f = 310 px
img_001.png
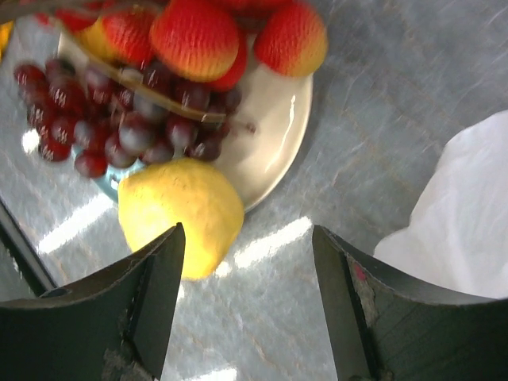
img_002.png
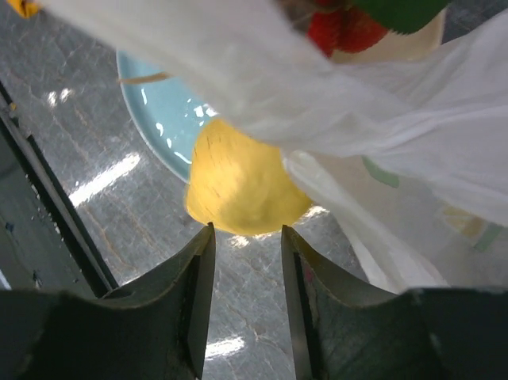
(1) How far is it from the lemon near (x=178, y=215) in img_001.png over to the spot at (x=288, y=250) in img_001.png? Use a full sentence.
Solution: Between the lemon near (x=178, y=215) in img_001.png and the spot at (x=288, y=250) in img_001.png, the distance is 4.0 inches.
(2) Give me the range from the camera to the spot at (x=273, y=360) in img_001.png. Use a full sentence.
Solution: The distance from the camera to the spot at (x=273, y=360) in img_001.png comes out to 10.4 inches.
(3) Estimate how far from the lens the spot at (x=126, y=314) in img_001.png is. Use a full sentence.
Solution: The spot at (x=126, y=314) in img_001.png lies at roughly 3.2 inches from the camera.
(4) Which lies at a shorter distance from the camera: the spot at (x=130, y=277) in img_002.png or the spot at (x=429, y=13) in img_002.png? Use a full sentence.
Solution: Looking at the spot at (x=130, y=277) in img_002.png and the spot at (x=429, y=13) in img_002.png, the camera sits closer to the spot at (x=429, y=13) in img_002.png.
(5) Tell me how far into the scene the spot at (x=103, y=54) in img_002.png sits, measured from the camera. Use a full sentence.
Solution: From where the picture was taken, the spot at (x=103, y=54) in img_002.png is about 9.7 inches away.
